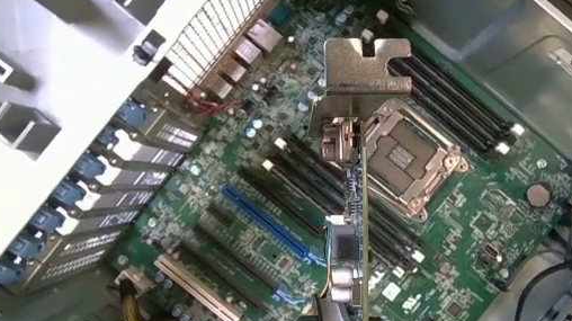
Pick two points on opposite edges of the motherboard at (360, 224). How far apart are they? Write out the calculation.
Physical size ≈ 29.2 cm
Endpoints: (211, 112), (481, 315)
Apparent size = √((481 - 211)² + (315 - 112)²) = 338 px
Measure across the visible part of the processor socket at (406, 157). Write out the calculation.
Physical size ≈ 7.4 cm
Endpoints: (377, 193), (433, 126)
Apparent size = √((433 - 377)² + (193 - 126)²) = 87 px
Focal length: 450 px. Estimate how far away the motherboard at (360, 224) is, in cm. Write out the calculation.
Depth = focal length × physical size / apparent size = 450 × 29.2 / 338 = 38.9 cm
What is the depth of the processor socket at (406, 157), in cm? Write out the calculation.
Depth = focal length × physical size / apparent size = 450 × 7.4 / 87 = 38.3 cm
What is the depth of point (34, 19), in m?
0.391
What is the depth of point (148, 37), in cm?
23.1
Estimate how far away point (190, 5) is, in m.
0.231
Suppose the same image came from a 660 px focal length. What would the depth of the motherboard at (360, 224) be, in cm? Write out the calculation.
Depth = focal length × physical size / apparent size = 660 × 29.2 / 338 = 57.0 cm
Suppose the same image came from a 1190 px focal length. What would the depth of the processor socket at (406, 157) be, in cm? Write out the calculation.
Depth = focal length × physical size / apparent size = 1190 × 7.4 / 87 = 101.2 cm
